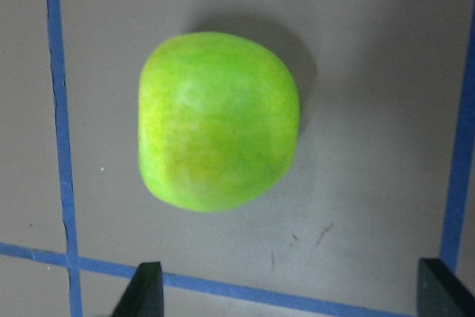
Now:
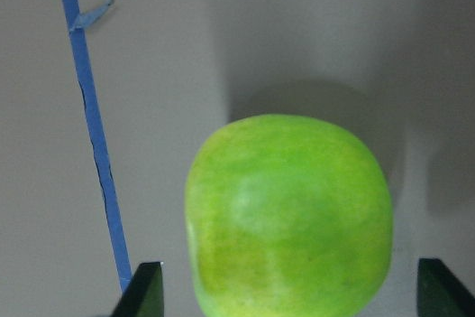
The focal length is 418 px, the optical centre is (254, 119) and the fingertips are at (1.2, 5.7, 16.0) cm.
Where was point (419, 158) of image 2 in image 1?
[327, 86]
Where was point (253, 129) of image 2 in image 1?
[201, 37]
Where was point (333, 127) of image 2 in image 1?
[263, 48]
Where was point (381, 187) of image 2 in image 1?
[293, 93]
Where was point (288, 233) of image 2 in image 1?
[219, 109]
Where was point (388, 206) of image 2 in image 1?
[296, 108]
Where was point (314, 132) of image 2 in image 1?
[247, 45]
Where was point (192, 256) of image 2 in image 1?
[141, 126]
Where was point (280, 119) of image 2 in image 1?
[223, 34]
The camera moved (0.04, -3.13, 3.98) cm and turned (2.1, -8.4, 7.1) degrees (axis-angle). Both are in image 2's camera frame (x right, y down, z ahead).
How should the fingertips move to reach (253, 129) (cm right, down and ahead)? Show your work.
Match in image 1: (201, 37)
Lens distortion: small
Without the rotation = (201, 37) rotated by (-2.1, 8.4, -7.1) degrees = (254, 57)
Shift in y = 57 − 129 = -72 px
Pixels from centre = 57 − 119 = -62 px
Depth = (focal length × move down − pixels from centre × move ahead) / shift = (418 × (-3.13) − (-62) × 3.98) / (-72) = (-1308.34 − (-246.76)) / (-72) = -1061.58 / (-72) = 14.7 cm
Right of the camera = (x − centre x) × depth / focal length = (253 − 254) × 14.7 / 418 = 0.0 cm
Down from the camera = (y − centre y) × depth / focal length = (129 − 119) × 14.7 / 418 = 0.4 cm
From the fingertips = (right, down, depth) − fingertips = (0.0, 0.4, 14.7) − (1.2, 5.7, 16.0) = (-1.2, -5.3, -1.3) cm
Between the fingers? no
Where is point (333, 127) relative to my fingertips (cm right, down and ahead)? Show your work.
Match in image 1: (263, 48)
Lens distortion: small
Without the rotation = (263, 48) rotated by (-2.1, 8.4, -7.1) degrees = (317, 58)
Shift in y = 58 − 127 = -69 px
Pixels from centre = 58 − 119 = -61 px
Depth = (focal length × move down − pixels from centre × move ahead) / shift = (418 × (-3.13) − (-61) × 3.98) / (-69) = (-1308.34 − (-242.78)) / (-69) = -1065.56 / (-69) = 15.4 cm
Right of the camera = (x − centre x) × depth / focal length = (333 − 254) × 15.4 / 418 = 2.9 cm
Down from the camera = (y − centre y) × depth / focal length = (127 − 119) × 15.4 / 418 = 0.3 cm
From the fingertips = (right, down, depth) − fingertips = (2.9, 0.3, 15.4) − (1.2, 5.7, 16.0) = (1.7, -5.4, -0.6) cm
Between the fingers? no
